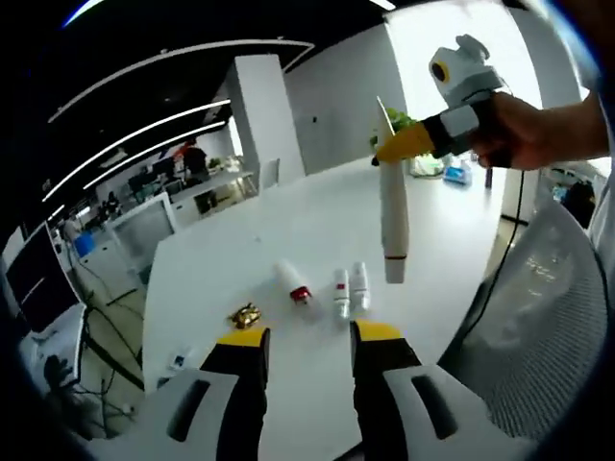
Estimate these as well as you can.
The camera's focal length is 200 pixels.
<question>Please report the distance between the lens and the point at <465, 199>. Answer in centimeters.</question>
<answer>Roughly 59 centimeters</answer>
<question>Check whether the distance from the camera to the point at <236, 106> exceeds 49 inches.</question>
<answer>Yes</answer>
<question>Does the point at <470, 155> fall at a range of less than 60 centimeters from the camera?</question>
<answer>No</answer>
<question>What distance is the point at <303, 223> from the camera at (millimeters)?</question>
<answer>Roughly 692 millimeters</answer>
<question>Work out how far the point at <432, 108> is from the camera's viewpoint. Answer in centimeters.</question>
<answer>Roughly 172 centimeters</answer>
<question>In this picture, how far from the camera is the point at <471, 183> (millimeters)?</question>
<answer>Roughly 707 millimeters</answer>
